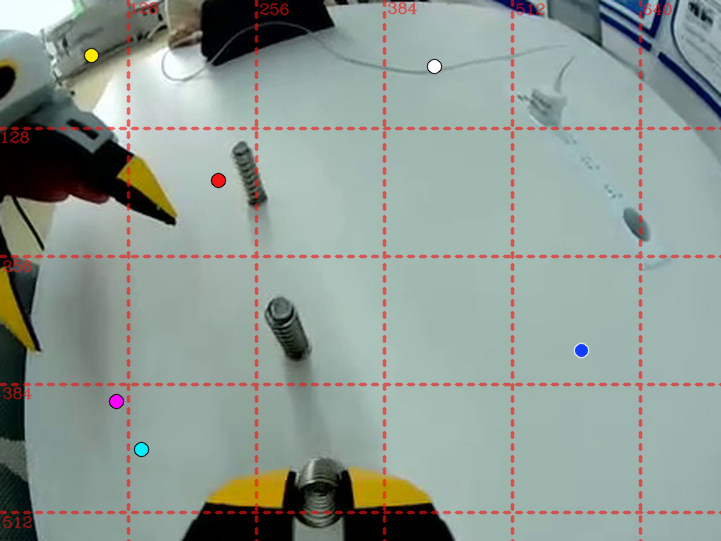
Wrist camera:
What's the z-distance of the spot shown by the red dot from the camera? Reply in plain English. 11.3 inches or so.
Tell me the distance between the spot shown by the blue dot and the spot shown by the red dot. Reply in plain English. roughly 12.7 inches
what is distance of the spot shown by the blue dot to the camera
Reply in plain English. The depth is 8.1 inches.
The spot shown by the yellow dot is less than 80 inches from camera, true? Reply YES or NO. NO
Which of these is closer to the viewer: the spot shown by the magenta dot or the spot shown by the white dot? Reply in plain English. The spot shown by the magenta dot, by the look of it.
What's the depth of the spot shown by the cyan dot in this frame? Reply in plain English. Maybe 6.5 inches.
